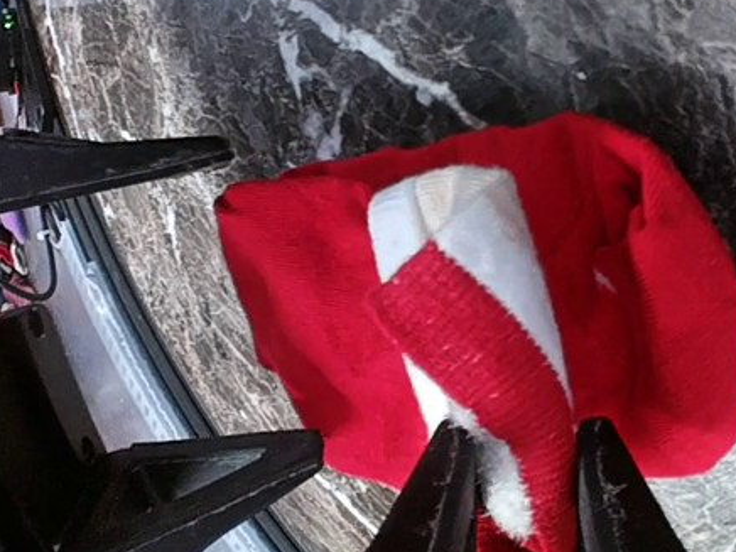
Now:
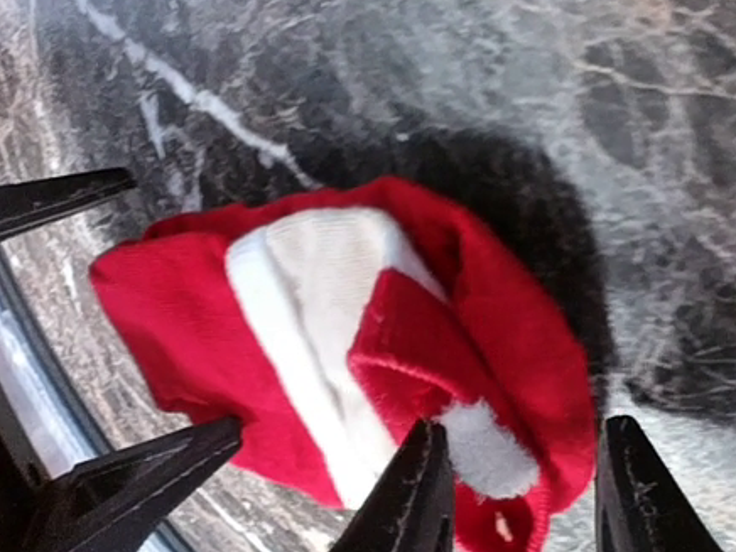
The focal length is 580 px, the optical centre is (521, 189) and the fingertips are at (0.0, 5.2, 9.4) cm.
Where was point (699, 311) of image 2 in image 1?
out of view
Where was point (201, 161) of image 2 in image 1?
[346, 100]
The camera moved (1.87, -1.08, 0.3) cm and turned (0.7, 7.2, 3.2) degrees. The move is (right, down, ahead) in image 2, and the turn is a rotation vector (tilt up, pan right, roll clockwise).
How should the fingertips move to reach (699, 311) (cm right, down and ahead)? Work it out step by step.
Same point in image 1: out of view, so can't triangulate
Estimated depth ~ 9.2 cm
Right of the camera ~ 3.0 cm
Down from the camera ~ 2.0 cm
From the fingertips = (right, down, depth) - fingertips = (3.0, 2.0, 9.2) - (0.0, 5.2, 9.4) = (3.0, -3.2, -0.2) cm
Between the fingers? no
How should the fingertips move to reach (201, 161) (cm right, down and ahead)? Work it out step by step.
Same point in image 1: (346, 100)
Lens distortion: too large to triangulate
Estimated depth ~ 13.4 cm
Right of the camera ~ -8.3 cm
Down from the camera ~ -0.7 cm
From the fingertips = (right, down, depth) - fingertips = (-8.3, -0.7, 13.4) - (0.0, 5.2, 9.4) = (-8.3, -5.9, 4.0) cm
Between the fingers? no
